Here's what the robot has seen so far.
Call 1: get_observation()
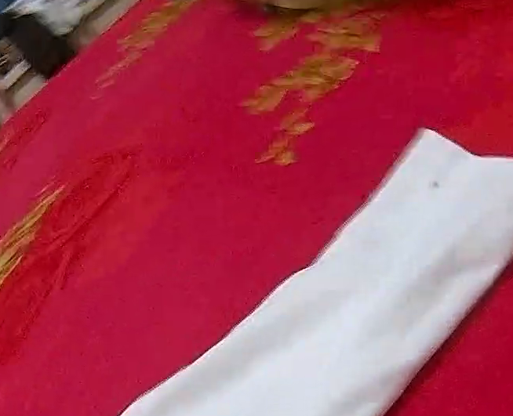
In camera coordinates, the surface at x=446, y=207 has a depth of 263 mm.
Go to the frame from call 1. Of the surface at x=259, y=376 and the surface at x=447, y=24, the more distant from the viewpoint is the surface at x=447, y=24.
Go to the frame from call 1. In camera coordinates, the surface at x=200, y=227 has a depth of 408 mm.
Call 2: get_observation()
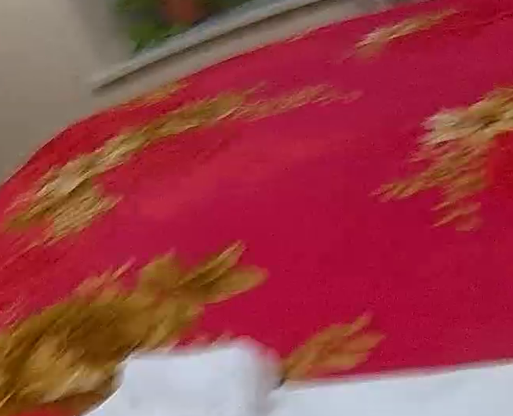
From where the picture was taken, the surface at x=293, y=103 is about 857 mm away.
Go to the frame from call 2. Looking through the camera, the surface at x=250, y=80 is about 1103 mm away.
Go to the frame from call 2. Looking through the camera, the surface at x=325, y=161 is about 603 mm away.
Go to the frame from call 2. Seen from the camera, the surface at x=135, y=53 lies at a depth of 2050 mm.
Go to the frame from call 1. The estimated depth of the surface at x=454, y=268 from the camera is 235 mm.
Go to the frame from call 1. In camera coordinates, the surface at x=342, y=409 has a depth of 213 mm.
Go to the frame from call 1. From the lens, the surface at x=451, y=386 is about 205 mm away.
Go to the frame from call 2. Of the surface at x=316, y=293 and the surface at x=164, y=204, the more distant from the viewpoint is the surface at x=164, y=204.
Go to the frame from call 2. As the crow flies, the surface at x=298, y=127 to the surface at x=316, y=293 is 379 mm.
